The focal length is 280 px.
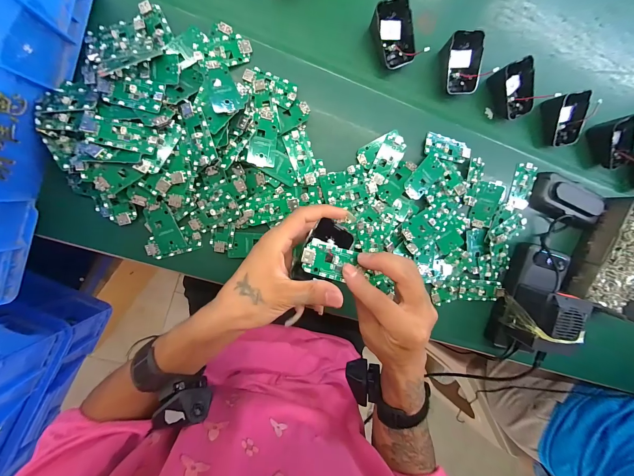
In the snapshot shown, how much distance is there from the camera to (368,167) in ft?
1.175

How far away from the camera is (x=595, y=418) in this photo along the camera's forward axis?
0.510 m

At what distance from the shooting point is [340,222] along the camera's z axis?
356mm

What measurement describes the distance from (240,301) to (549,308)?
1.223 feet

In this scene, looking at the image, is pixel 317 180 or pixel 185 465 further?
pixel 317 180

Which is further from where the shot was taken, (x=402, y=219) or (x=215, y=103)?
(x=402, y=219)

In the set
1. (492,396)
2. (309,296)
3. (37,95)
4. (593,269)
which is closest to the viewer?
(309,296)

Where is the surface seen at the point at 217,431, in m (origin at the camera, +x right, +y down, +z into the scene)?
(-0.104, 0.202, 0.289)

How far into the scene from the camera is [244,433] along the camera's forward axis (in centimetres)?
29.3

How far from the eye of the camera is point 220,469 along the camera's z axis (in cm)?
24.5

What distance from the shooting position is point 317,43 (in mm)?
357

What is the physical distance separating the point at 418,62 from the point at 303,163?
21.4 centimetres

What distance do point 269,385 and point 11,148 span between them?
16.11 inches

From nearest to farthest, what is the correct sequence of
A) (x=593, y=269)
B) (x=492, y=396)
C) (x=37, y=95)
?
(x=37, y=95) < (x=593, y=269) < (x=492, y=396)

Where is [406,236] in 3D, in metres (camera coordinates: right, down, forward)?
(0.116, -0.002, 0.355)

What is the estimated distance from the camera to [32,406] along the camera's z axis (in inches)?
19.28

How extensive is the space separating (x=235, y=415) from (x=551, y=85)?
0.614 meters

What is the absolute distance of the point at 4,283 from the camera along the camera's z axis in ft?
1.005

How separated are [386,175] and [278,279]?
8.23 inches

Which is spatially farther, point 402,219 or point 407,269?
point 402,219

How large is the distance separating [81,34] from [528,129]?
577 millimetres

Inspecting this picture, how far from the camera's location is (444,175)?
1.213 ft

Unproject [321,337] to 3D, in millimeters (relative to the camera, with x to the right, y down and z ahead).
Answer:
(7, 172, 479)
